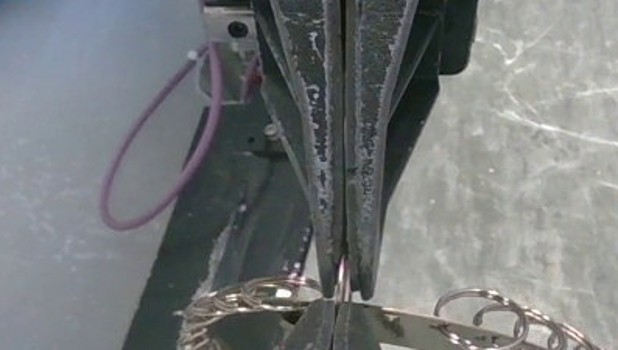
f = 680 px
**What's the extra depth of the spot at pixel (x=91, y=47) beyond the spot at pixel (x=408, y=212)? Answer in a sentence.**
Along the viewing axis, the spot at pixel (x=91, y=47) lies beyond the spot at pixel (x=408, y=212) by 9.4 inches.

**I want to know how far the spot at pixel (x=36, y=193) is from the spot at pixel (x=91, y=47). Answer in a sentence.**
The direct distance between the spot at pixel (x=36, y=193) and the spot at pixel (x=91, y=47) works out to 6.6 inches.

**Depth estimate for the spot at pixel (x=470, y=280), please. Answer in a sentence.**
Measured from the camera, the spot at pixel (x=470, y=280) is 16.2 inches away.

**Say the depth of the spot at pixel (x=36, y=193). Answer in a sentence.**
The z-distance from the camera to the spot at pixel (x=36, y=193) is 23.8 inches.

